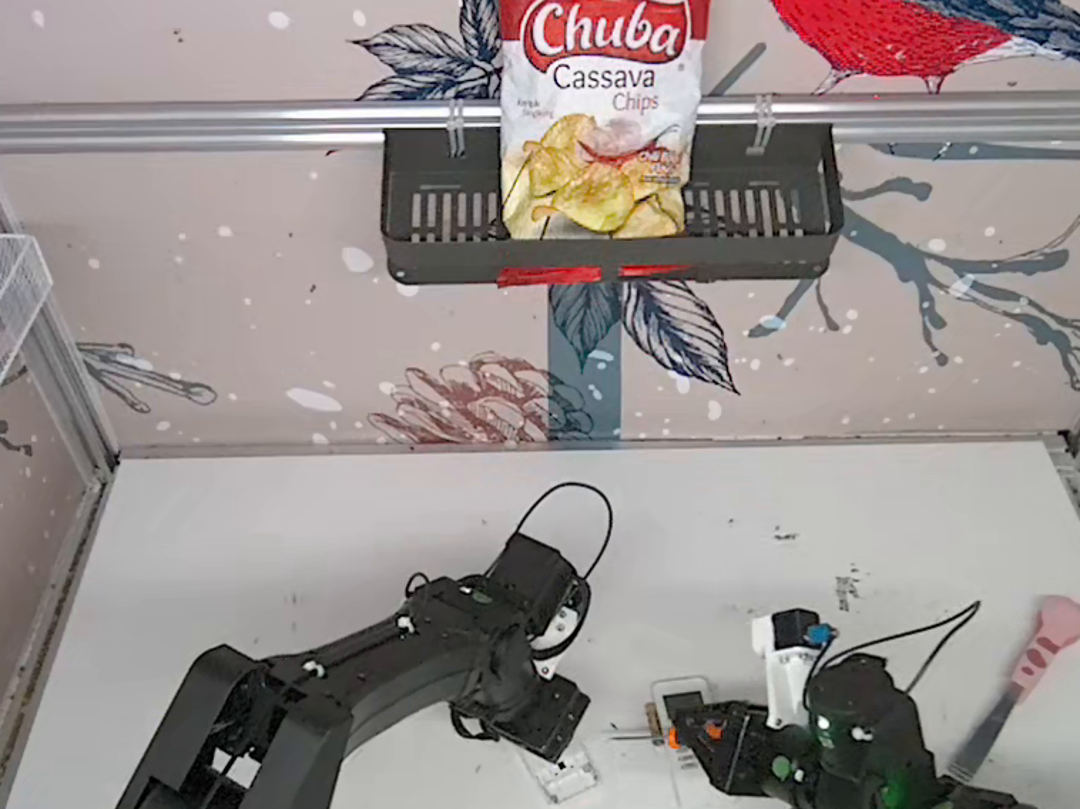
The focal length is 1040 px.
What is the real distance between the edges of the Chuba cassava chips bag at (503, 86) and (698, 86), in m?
0.163
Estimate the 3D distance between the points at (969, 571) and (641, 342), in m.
0.440
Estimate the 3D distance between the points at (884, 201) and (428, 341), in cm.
50.7
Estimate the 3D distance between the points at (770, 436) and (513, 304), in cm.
36.0
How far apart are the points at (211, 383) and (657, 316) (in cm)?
52.3
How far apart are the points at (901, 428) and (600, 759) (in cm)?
59.4
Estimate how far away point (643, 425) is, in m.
1.264
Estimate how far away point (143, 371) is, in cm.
120.3
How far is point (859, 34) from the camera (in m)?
0.924
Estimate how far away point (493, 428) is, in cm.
126.6
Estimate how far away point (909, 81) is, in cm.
95.2
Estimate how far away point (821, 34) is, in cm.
92.8
